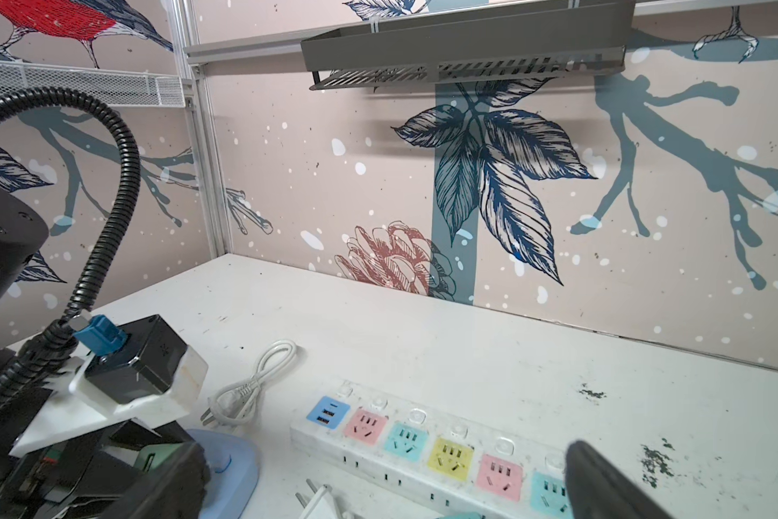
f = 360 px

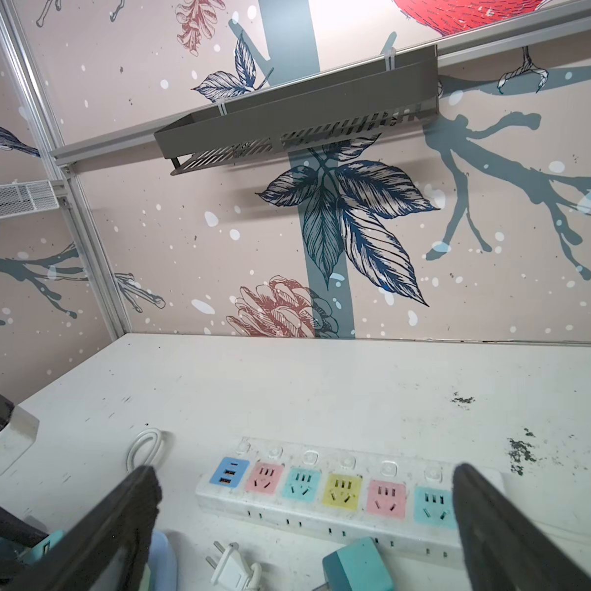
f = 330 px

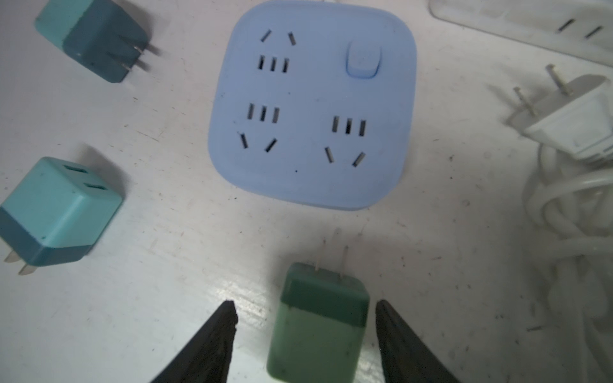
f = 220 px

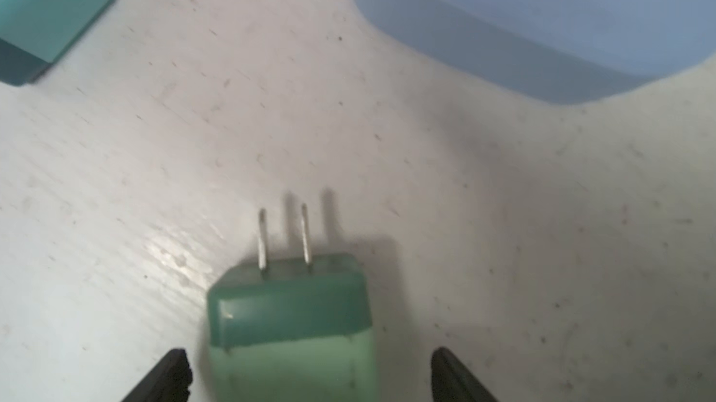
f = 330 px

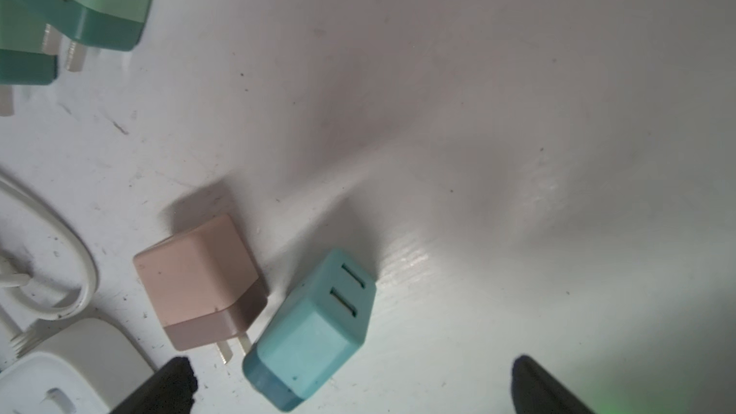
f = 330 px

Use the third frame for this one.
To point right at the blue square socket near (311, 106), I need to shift 0.2 inches right and 2.9 inches up.
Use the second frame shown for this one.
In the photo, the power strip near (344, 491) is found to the right of the gripper.
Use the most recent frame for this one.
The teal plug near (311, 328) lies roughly 0.8 inches from the fingertips.
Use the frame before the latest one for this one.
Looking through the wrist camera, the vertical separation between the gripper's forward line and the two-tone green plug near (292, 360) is 0.5 inches up.
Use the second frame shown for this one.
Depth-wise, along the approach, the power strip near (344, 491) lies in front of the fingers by 5.6 inches.
